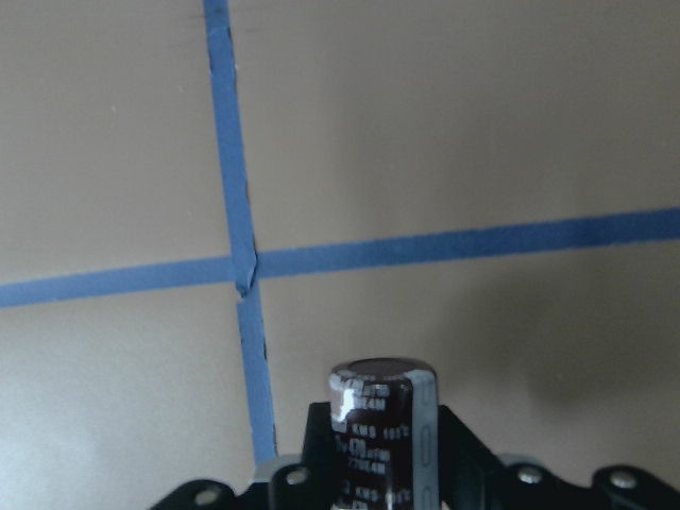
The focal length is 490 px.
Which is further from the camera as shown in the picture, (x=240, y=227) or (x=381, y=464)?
(x=240, y=227)

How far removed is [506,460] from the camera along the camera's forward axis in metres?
0.13

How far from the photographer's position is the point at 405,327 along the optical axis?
0.564 ft

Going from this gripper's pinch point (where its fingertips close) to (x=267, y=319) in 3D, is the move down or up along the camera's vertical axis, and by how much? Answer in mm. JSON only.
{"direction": "up", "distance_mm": 34}

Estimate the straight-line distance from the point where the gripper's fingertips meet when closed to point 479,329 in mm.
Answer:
48

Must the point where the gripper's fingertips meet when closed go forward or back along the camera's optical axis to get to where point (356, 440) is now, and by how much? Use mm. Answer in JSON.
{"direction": "back", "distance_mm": 30}

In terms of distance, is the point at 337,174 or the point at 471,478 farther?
the point at 337,174

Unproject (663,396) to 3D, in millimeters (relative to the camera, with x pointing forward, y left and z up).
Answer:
(155, -101, -45)

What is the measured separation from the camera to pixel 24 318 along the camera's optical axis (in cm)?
20.6

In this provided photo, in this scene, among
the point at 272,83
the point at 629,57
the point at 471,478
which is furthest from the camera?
the point at 272,83

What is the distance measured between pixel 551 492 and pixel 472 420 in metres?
0.06

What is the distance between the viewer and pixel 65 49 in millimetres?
197

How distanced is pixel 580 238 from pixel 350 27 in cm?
10.6

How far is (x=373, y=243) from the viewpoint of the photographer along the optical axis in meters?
0.17

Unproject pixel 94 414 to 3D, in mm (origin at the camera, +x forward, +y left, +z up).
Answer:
(200, 102, -66)

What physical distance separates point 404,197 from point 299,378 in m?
0.08

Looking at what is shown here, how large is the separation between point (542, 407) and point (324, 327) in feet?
0.26

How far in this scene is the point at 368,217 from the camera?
173 mm

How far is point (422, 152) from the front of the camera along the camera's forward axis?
16.9 centimetres

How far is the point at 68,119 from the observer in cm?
19.8

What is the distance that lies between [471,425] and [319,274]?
7.4 centimetres

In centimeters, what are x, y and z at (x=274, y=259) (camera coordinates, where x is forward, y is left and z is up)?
(18.1, 2.6, -0.2)

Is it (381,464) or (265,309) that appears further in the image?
(265,309)

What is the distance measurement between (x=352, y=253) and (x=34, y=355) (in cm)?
14.3

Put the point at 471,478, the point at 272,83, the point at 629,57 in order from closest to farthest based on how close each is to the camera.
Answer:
the point at 471,478 → the point at 629,57 → the point at 272,83

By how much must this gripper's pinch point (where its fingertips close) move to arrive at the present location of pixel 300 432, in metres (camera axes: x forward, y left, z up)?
(0.021, 0.028, -0.008)

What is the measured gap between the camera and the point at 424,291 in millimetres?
170
